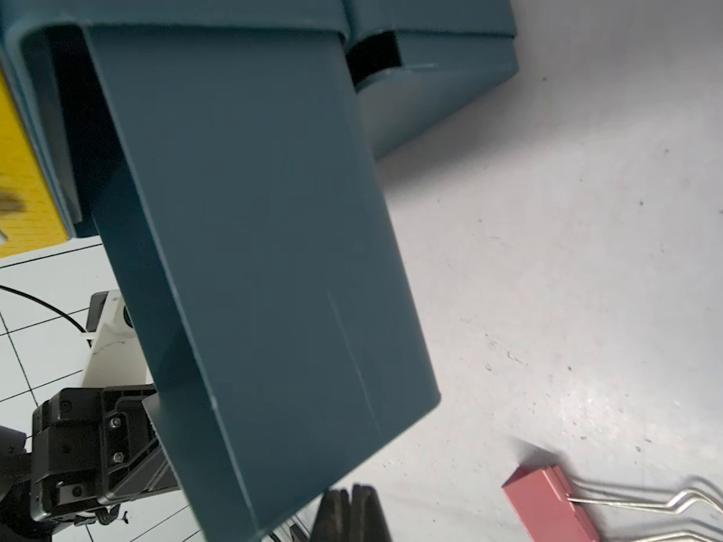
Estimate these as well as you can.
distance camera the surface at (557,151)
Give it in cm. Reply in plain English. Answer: 14.6 cm from the camera.
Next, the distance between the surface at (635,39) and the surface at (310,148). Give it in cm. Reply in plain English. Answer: I'd say 10.3 cm.
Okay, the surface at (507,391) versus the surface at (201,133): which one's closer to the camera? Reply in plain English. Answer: Looks like the surface at (201,133).
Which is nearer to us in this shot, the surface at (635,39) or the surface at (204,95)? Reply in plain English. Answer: Going with the surface at (204,95).
